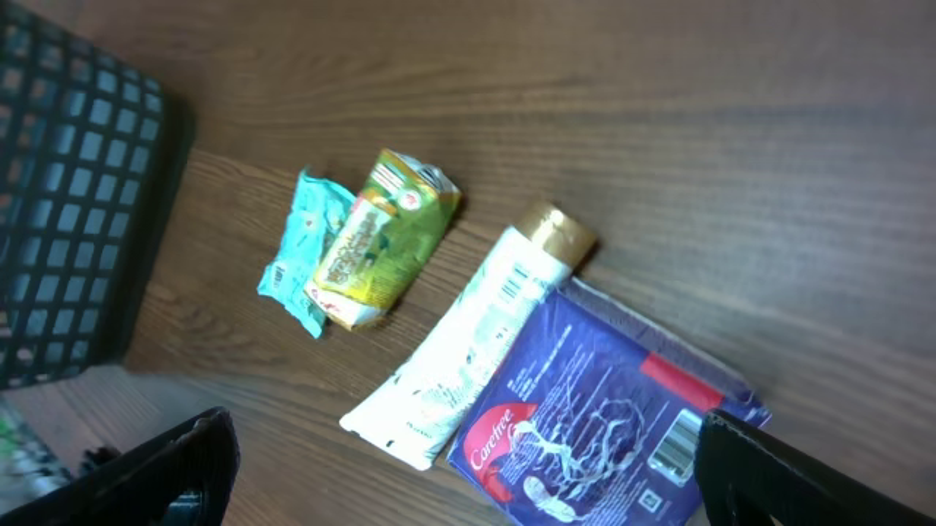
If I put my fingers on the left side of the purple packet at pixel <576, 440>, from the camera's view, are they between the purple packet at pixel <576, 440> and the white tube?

yes

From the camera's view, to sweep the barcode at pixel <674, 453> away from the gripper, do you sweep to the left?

no

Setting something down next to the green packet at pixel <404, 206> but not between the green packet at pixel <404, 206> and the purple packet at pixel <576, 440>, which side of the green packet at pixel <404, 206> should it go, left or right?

left

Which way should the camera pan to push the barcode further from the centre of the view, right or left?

left

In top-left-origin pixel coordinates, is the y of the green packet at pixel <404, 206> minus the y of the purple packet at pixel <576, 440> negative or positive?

negative

